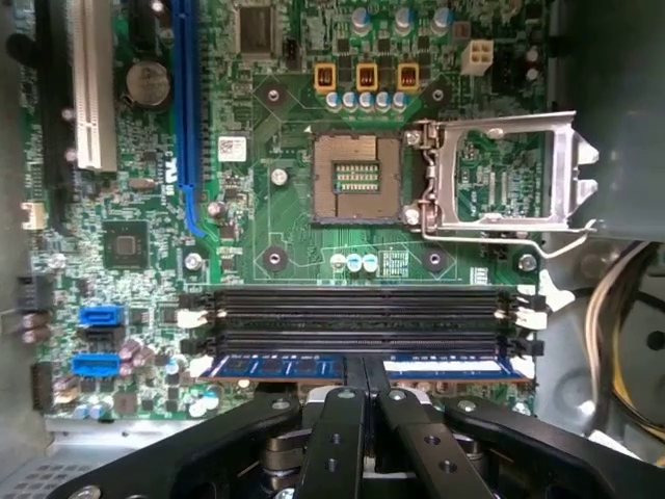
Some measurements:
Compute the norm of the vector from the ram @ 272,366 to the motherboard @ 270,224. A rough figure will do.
~6 cm
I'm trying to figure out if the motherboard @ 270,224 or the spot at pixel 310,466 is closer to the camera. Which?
The spot at pixel 310,466
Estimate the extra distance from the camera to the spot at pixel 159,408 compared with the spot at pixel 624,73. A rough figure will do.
~5 cm
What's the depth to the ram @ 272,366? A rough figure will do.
~18 cm
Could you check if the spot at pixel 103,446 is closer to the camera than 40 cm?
Yes
